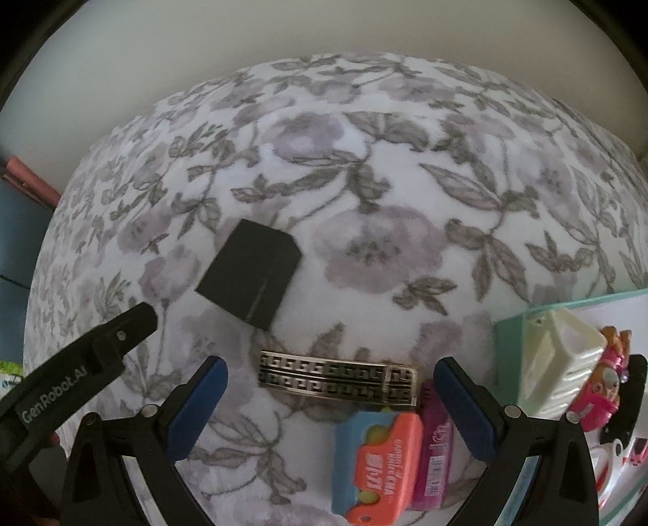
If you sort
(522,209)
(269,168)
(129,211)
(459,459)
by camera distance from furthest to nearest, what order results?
(129,211)
(269,168)
(522,209)
(459,459)

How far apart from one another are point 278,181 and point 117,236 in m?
0.18

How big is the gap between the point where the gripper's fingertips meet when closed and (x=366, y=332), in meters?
0.02

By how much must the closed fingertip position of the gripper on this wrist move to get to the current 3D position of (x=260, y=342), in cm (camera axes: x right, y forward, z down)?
(-4.1, 0.9, -0.3)

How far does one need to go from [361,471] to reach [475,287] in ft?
0.38

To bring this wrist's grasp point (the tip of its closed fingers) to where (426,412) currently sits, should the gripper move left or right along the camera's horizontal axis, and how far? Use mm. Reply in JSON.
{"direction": "right", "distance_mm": 47}

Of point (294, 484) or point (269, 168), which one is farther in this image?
point (269, 168)

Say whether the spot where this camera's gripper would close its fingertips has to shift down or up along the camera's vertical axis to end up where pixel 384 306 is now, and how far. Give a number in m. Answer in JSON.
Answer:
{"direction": "up", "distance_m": 0.025}

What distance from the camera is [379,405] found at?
0.350 ft

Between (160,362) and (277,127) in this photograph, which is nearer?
(160,362)

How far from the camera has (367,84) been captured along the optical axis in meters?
0.19

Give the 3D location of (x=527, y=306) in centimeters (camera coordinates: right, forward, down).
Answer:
(12.1, 11.5, 1.3)

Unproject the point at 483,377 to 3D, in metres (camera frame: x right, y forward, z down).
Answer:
(0.085, 0.111, 0.051)

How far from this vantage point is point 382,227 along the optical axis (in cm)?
14.4

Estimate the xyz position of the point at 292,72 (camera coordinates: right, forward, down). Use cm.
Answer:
(-4.4, 21.7, -25.7)

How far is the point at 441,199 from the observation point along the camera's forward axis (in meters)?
0.14

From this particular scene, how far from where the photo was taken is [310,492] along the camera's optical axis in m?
0.11

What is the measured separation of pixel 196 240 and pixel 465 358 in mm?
195

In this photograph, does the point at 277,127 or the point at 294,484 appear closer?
the point at 294,484

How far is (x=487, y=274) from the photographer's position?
125 mm

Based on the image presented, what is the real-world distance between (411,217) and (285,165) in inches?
3.93

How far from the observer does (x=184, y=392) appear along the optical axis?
0.241 ft

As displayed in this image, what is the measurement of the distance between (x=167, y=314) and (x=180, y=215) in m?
0.08

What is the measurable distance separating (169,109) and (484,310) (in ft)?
1.56

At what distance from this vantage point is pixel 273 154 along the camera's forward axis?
166mm

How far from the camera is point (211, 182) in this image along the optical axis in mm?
169

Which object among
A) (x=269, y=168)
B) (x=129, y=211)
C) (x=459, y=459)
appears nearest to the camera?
(x=459, y=459)
